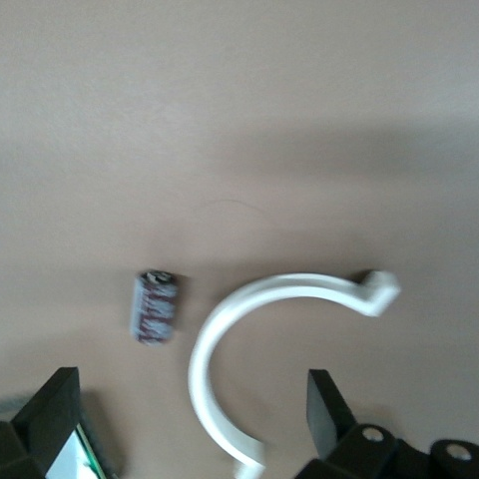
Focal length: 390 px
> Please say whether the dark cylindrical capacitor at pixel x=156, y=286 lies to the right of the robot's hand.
no
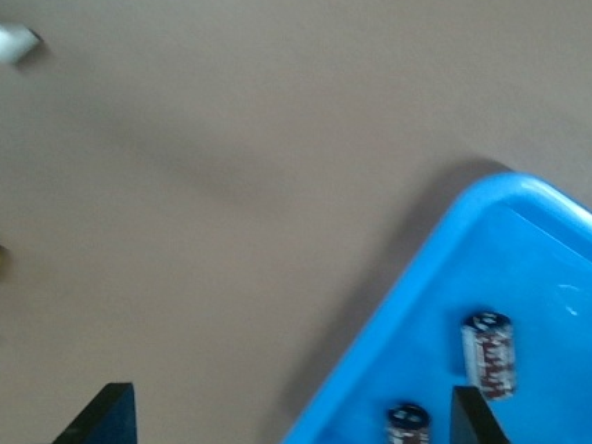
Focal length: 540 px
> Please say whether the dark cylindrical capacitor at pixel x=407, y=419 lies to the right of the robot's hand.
yes
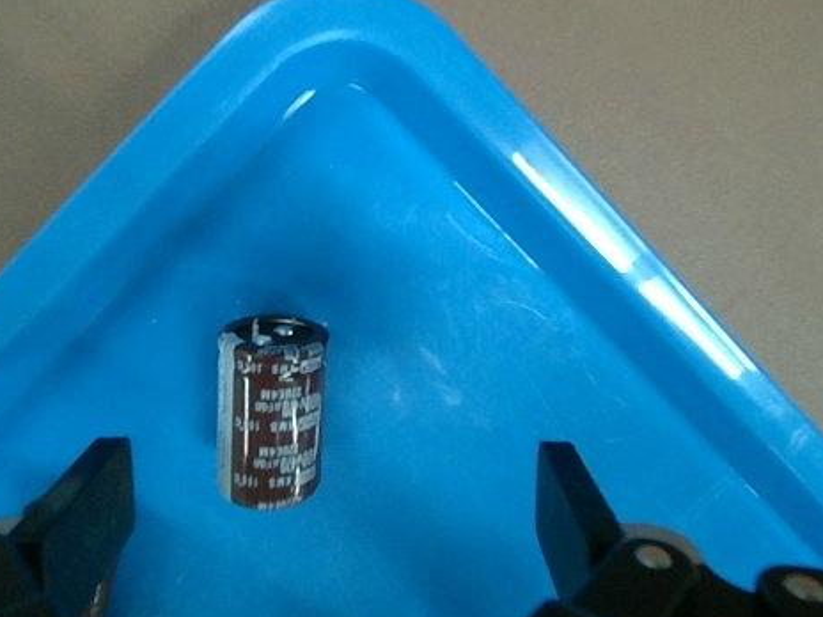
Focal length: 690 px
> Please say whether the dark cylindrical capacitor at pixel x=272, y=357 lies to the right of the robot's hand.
no
